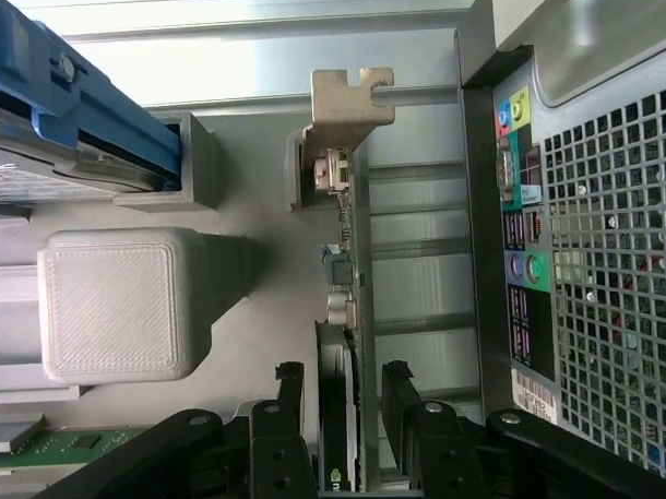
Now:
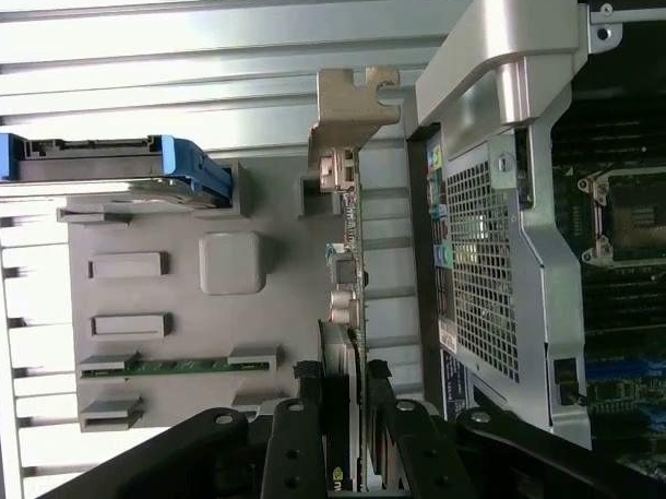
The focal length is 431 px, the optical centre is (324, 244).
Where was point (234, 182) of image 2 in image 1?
[184, 149]
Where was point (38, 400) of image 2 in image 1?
out of view
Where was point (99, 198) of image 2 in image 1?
out of view
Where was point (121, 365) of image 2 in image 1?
[5, 447]
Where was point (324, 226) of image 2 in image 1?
[329, 222]
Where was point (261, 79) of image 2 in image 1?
out of view
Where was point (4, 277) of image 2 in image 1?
out of view
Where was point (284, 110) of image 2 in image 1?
[270, 45]
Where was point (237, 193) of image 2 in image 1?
[189, 167]
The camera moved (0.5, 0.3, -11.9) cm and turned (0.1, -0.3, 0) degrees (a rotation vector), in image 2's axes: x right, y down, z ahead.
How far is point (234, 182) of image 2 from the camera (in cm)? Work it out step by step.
In image 1: (184, 149)
Lens distortion: small
With the camera's turn undone = (184, 149) rotated by (-0.1, 0.3, 0) degrees = (187, 150)
Parallax in x = 187 − 234 = -47 px
Pixels from centre = 187 − 324 = -137 px
Depth = (focal length × move right − pixels from centre × move ahead) / parallax = (431 × 0.5 − (-137) × (-11.9)) / (-47) = (215.5 − 1630.3) / (-47) = -1414.8 / (-47) = 30.1 cm
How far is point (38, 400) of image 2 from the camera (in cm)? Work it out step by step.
In image 1: out of view, so can't triangulate
Estimated depth ≈ 34.2 cm
